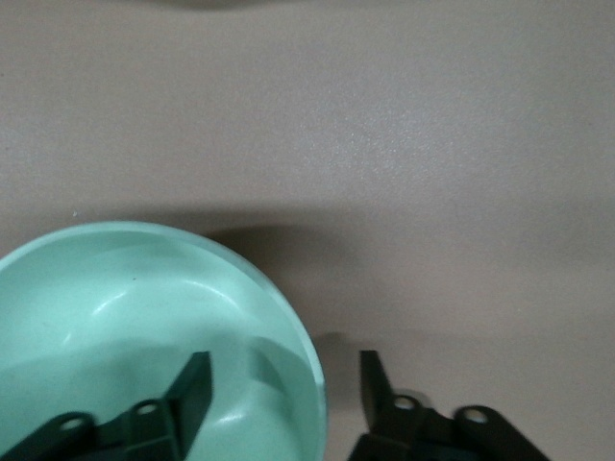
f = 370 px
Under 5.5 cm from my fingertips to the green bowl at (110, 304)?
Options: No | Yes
No
